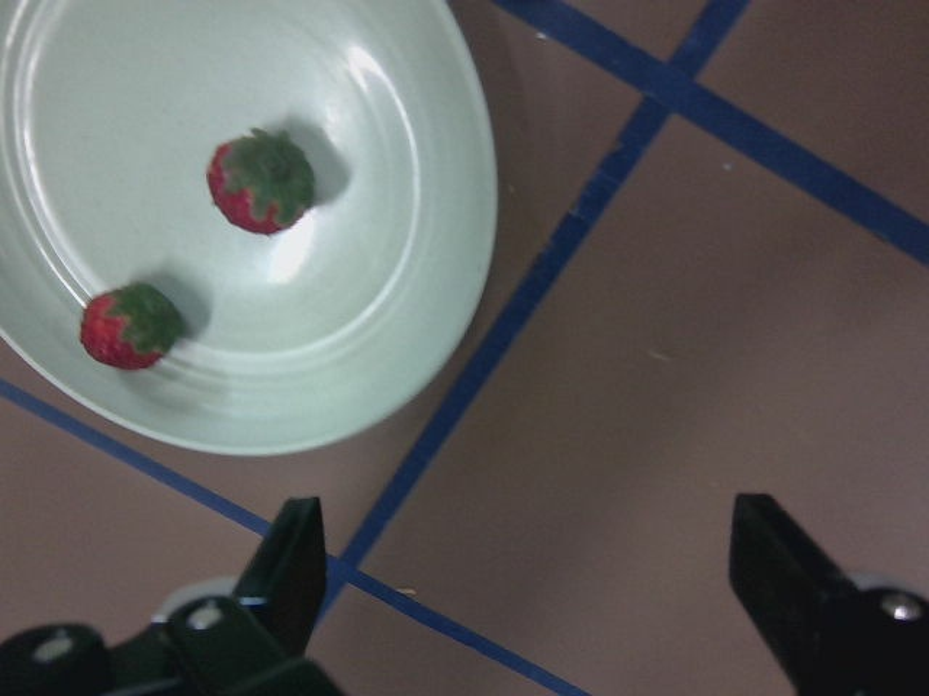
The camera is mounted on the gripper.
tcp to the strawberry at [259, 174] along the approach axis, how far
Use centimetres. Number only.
6.1
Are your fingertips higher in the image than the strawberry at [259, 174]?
no
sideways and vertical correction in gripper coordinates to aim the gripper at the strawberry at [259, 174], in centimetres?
7.8 left, 7.9 up
